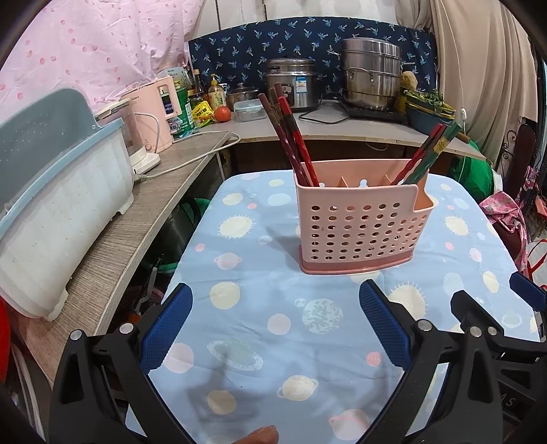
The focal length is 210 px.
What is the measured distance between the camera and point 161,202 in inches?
14.48

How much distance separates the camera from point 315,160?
2.583 feet

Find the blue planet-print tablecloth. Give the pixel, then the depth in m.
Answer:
(260, 301), 0.273 m

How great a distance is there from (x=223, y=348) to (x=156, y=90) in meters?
0.720

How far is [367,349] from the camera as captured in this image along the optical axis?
0.201 meters

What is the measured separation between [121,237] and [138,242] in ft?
0.182

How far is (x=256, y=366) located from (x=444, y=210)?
0.466m

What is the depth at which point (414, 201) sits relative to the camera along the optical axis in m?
0.204

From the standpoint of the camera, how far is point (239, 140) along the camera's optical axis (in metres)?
0.615

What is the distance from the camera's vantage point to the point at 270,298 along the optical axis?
275 millimetres

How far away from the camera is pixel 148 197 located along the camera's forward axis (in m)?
0.392

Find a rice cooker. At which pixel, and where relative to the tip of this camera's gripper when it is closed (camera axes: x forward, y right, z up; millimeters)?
[294,85], offset (636, 88, 618)

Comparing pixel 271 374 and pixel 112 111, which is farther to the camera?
pixel 112 111

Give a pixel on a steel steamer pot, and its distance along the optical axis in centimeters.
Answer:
(371, 75), 61.1 centimeters

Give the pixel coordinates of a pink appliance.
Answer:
(154, 113)

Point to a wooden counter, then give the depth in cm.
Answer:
[144, 212], 35.1 cm

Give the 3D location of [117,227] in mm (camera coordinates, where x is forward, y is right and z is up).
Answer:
(323, -303, -13)

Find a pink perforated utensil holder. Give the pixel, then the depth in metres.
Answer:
[361,225], 0.235 metres

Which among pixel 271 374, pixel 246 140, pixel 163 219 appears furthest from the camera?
pixel 246 140

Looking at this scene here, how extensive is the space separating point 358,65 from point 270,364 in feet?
3.129

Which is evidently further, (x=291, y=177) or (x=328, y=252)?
(x=291, y=177)

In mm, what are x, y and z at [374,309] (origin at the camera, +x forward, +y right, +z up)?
(89, 50, -44)

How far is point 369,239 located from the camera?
246 millimetres
